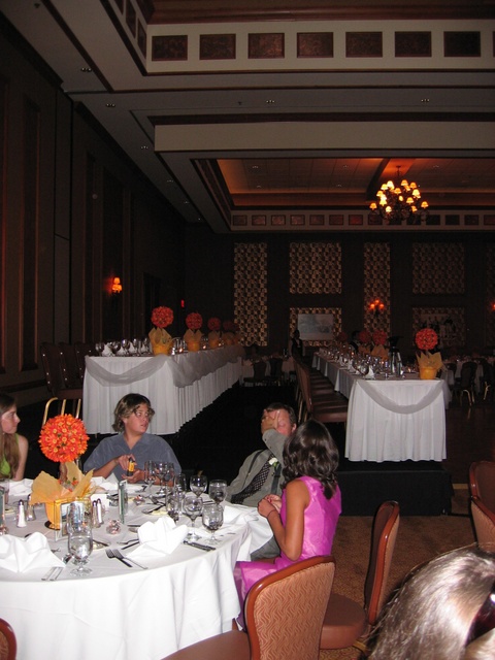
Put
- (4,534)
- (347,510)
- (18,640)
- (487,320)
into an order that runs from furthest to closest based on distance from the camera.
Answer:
1. (487,320)
2. (347,510)
3. (4,534)
4. (18,640)

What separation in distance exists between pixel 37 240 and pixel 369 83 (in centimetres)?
474

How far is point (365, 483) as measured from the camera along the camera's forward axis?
5.52 metres

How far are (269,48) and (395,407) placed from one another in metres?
4.81

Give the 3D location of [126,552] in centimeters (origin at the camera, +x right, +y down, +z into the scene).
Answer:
(-44, 81, 230)

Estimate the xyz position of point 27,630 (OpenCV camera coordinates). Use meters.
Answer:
(-0.70, 0.95, 2.00)

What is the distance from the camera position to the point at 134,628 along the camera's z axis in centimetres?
206

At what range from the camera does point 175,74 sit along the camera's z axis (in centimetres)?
804

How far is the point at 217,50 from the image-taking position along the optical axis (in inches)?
313

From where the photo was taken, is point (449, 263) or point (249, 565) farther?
point (449, 263)

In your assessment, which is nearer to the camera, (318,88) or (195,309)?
(318,88)

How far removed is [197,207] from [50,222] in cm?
661

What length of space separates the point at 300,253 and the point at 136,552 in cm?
1643

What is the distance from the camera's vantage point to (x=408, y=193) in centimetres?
1277

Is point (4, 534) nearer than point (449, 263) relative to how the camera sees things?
Yes

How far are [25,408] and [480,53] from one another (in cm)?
705

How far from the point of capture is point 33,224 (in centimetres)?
788

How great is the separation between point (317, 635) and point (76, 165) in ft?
28.3

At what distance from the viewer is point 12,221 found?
23.8 feet

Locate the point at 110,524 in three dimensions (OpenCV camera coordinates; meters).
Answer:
(-0.56, 0.79, 2.57)

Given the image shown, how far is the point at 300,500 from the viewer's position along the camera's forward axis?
259 cm

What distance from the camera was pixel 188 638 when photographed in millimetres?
2250

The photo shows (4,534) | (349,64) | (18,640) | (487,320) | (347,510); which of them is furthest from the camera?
(487,320)
